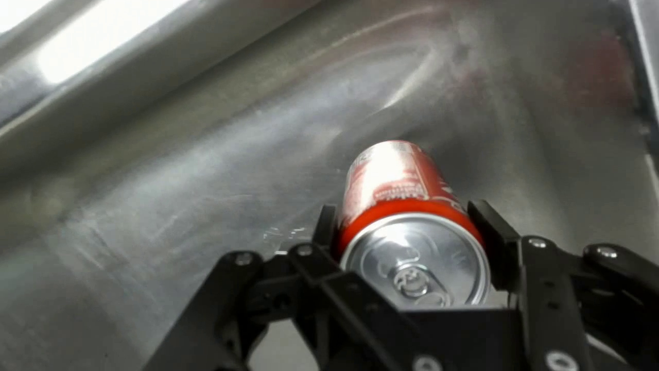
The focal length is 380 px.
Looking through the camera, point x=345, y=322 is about 3.4 in away.
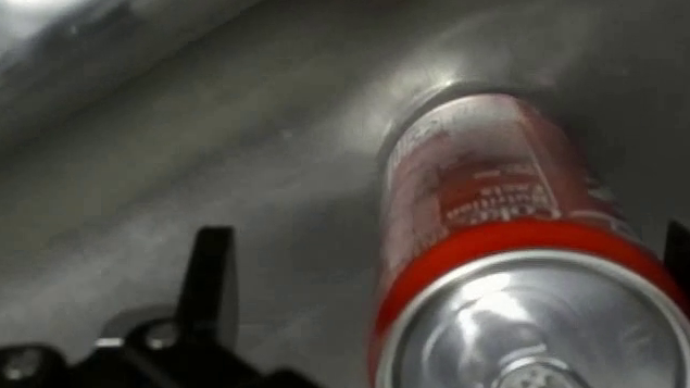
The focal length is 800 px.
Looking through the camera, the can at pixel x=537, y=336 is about 5.2 in away.
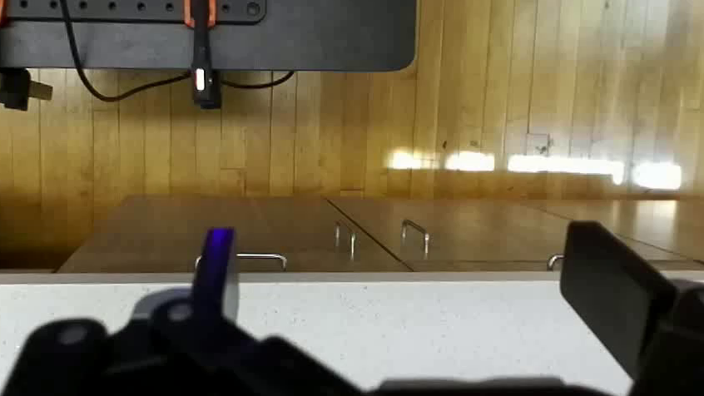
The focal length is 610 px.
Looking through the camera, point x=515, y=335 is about 24.7 in away.
